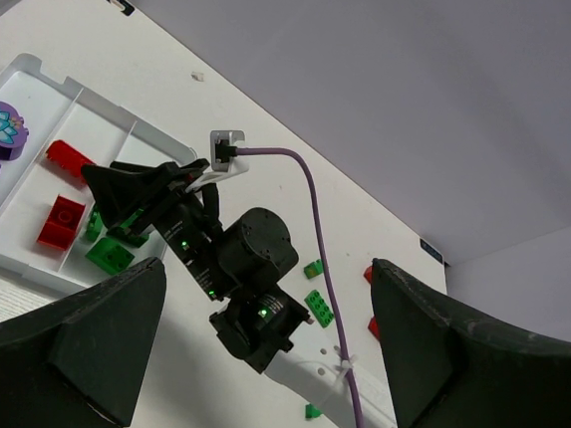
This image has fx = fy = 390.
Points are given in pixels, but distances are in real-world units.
**Work out how far the spot at <401, 89> is from the spot at <259, 255>. Tell me briefly.**
Just about 0.554 m.

**How far into the scene is the spot at <259, 255>, counting from the camera? Tell me briefly.**
Somewhere near 0.354 m.

**So how far away from us is the spot at <401, 89> in this picture? Tell me briefly.**
0.763 m from the camera.

